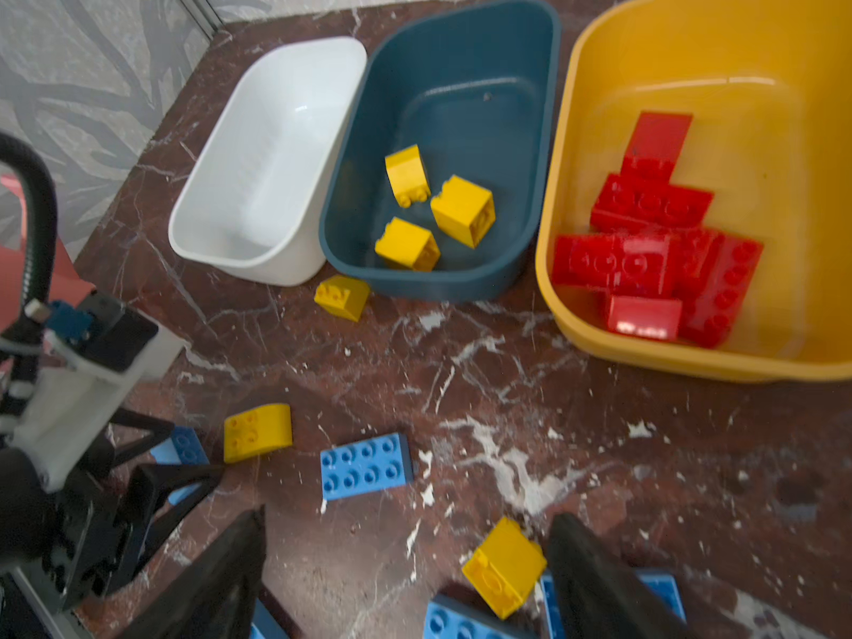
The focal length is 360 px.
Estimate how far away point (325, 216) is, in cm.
28.4
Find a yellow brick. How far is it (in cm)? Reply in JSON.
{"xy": [256, 431], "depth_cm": 29.7}
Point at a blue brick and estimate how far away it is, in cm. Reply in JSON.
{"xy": [362, 467], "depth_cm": 25.6}
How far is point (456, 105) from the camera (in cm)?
36.2
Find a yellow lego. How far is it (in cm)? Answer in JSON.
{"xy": [505, 568], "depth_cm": 20.1}
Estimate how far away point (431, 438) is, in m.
0.266
